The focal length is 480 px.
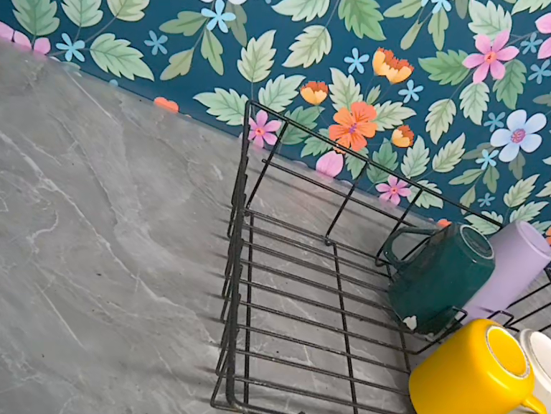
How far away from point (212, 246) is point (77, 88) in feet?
0.804

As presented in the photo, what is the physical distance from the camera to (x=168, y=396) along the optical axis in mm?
393

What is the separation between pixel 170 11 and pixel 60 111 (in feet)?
0.567

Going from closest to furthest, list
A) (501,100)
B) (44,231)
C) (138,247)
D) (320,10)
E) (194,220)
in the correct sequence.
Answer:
1. (44,231)
2. (138,247)
3. (194,220)
4. (320,10)
5. (501,100)

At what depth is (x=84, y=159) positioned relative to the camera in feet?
1.722

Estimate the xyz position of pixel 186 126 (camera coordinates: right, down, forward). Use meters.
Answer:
(-0.113, -0.096, 0.646)

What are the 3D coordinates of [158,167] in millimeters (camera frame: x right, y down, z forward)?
(-131, -40, 567)

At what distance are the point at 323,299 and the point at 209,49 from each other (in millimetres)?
334

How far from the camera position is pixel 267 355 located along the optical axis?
460 millimetres

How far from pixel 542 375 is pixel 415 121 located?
39.1 centimetres

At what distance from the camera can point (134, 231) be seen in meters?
0.490

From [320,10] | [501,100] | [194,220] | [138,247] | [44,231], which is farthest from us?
[501,100]

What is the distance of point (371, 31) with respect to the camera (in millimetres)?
632

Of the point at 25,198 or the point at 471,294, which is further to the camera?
the point at 471,294

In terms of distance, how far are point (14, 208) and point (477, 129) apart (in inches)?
24.56

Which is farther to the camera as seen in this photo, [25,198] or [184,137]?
[184,137]

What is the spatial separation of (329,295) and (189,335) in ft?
0.592

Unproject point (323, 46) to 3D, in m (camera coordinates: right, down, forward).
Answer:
(0.066, -0.199, 0.643)

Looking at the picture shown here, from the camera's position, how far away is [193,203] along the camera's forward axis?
0.556 m

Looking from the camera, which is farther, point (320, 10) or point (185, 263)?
point (320, 10)

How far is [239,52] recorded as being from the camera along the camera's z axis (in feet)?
2.115

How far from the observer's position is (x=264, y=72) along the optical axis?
664 millimetres

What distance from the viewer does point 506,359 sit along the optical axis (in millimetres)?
417
